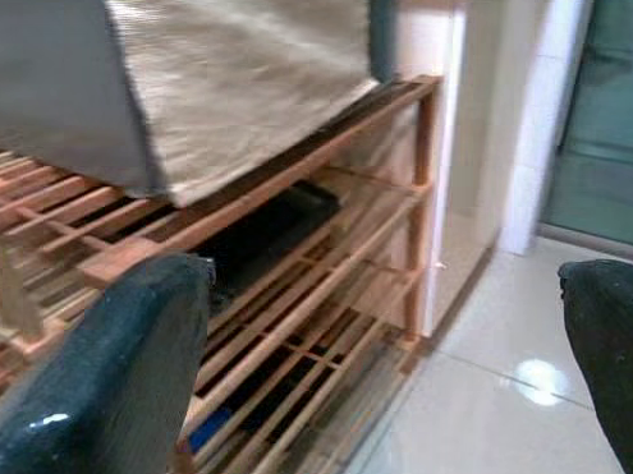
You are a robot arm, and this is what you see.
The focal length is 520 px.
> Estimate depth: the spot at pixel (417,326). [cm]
It's roughly 100.3 cm from the lens.
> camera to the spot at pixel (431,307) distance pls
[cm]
It's roughly 99.7 cm from the lens.
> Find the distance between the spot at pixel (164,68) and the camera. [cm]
It's roughly 38.2 cm from the lens.
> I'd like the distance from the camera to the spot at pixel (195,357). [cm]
I'd say 9.7 cm.
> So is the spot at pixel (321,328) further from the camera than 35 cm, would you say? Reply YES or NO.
YES
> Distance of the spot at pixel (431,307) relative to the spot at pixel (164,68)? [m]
Looks like 0.748 m.
